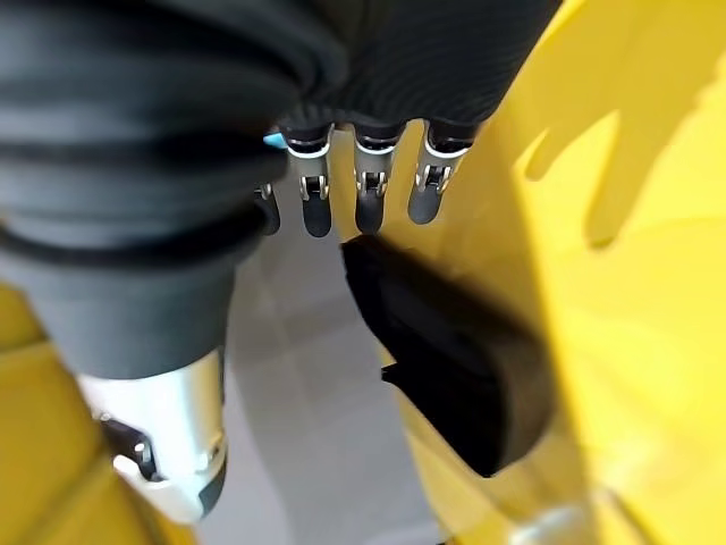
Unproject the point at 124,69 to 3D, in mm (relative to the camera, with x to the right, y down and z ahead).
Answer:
(-21, -20, 33)

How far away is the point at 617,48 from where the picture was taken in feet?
0.440

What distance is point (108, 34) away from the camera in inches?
1.26

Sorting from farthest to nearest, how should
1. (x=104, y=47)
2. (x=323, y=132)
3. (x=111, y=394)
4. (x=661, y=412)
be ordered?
(x=661, y=412), (x=323, y=132), (x=111, y=394), (x=104, y=47)

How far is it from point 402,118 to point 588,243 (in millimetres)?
146

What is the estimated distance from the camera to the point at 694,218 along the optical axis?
13.6 centimetres

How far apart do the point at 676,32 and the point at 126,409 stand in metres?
0.195

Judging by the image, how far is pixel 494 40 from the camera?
6.6cm

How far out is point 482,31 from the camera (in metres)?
0.064

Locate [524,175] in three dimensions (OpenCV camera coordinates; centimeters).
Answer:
(9.5, -6.1, 19.0)

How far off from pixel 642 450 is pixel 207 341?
241 mm

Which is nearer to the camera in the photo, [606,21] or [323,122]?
[323,122]

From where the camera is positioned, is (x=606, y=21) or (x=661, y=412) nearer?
(x=606, y=21)

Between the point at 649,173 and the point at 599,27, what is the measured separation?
5.9cm

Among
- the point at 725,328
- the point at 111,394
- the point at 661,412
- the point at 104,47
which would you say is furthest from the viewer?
the point at 661,412

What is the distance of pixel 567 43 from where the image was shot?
14.7 centimetres

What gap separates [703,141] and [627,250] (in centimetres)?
5.1

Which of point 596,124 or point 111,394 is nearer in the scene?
point 111,394

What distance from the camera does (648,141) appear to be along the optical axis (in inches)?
5.48

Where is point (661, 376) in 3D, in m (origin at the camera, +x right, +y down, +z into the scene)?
(0.151, 0.041, 0.171)

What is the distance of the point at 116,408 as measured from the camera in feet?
0.219

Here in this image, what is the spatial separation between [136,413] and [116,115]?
5.6cm

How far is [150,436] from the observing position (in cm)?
7.4
